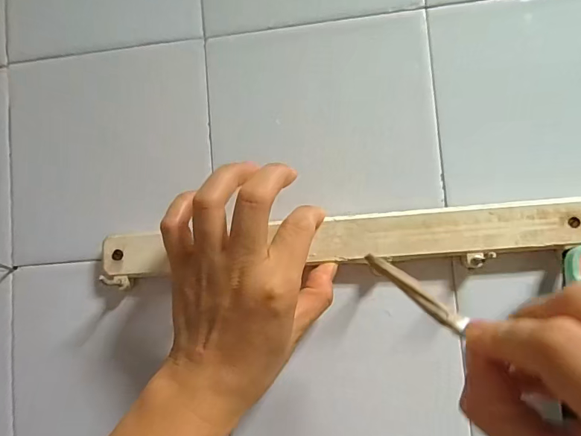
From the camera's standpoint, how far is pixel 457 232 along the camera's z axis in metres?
0.267

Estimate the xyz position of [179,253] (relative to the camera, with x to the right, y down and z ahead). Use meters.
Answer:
(-0.063, 0.020, 0.232)

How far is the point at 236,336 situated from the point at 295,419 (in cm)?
9.9

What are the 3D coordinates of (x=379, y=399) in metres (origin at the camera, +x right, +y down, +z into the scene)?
(0.058, 0.119, 0.272)

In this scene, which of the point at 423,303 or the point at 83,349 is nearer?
the point at 423,303

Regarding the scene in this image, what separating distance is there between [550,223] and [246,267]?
0.617ft

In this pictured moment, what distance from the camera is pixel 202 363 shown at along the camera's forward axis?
22.0cm

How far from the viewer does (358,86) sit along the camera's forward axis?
11.78 inches

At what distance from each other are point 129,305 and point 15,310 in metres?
0.087

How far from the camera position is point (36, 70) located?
1.060 ft

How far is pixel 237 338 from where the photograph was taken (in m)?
0.216

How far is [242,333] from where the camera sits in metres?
0.215

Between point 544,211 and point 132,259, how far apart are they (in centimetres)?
26.6

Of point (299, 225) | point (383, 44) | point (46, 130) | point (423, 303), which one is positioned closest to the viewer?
point (423, 303)

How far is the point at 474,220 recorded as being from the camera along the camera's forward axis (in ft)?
0.877

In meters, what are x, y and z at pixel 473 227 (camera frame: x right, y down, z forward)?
(0.113, 0.006, 0.267)

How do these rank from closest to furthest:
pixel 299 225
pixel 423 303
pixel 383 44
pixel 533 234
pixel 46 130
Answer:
pixel 423 303
pixel 299 225
pixel 533 234
pixel 383 44
pixel 46 130

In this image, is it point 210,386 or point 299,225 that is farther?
point 299,225

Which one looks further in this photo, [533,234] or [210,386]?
[533,234]

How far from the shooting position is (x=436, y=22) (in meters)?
0.298

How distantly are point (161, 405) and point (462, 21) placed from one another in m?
0.306

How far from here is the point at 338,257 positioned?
0.888ft
